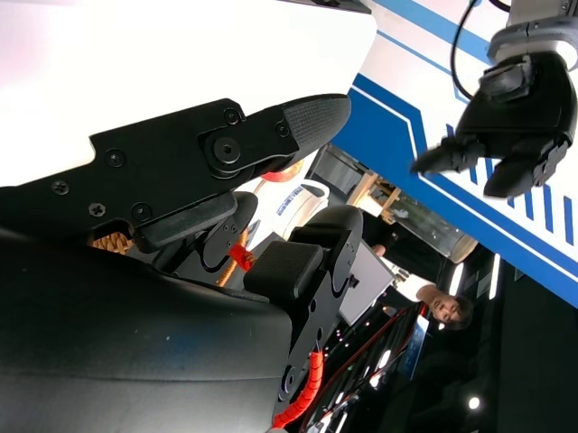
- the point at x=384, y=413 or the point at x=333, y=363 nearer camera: The point at x=384, y=413.
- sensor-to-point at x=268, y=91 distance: 0.43 metres.
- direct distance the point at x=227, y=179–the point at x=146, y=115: 0.23 metres.
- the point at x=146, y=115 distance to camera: 0.28 metres.
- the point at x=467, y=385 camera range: 3.54 metres.
